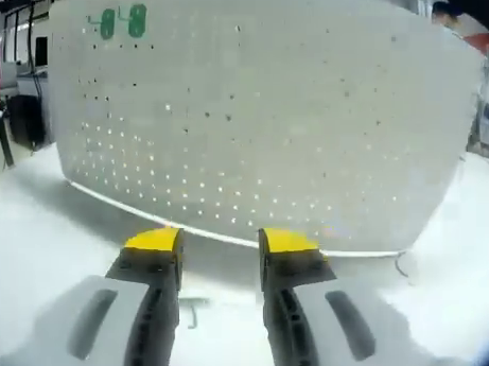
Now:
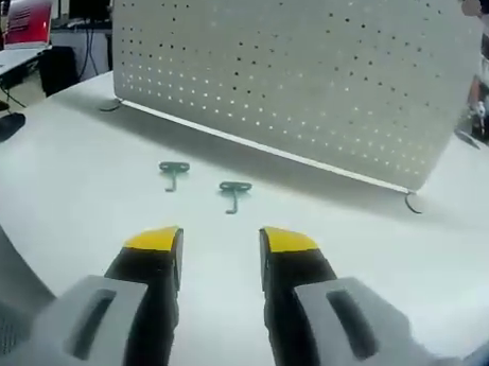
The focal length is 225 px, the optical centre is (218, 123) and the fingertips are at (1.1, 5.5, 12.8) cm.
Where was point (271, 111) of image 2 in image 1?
[233, 190]
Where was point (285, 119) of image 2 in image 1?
[252, 197]
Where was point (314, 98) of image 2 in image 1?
[284, 168]
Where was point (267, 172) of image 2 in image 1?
[235, 267]
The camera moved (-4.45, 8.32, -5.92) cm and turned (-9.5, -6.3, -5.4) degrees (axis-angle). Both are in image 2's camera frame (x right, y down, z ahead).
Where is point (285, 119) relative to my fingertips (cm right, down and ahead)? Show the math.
Same point in image 1: (252, 197)
Lens distortion: too large to triangulate
Estimated depth ≈ 36.8 cm
Right of the camera ≈ 11.4 cm
Down from the camera ≈ -0.7 cm
From the fingertips = (right, down, depth) - fingertips = (11.4, -0.7, 36.8) - (1.1, 5.5, 12.8) = (10.3, -6.2, 24.0) cm
Between the fingers? no
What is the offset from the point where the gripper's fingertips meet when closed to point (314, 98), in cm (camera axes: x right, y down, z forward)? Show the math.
Same point in image 1: (284, 168)
Lens distortion: too large to triangulate
Estimated depth ≈ 33.3 cm
Right of the camera ≈ 15.3 cm
Down from the camera ≈ -4.1 cm
From the fingertips = (right, down, depth) - fingertips = (15.3, -4.1, 33.3) - (1.1, 5.5, 12.8) = (14.2, -9.6, 20.5) cm
Between the fingers? no
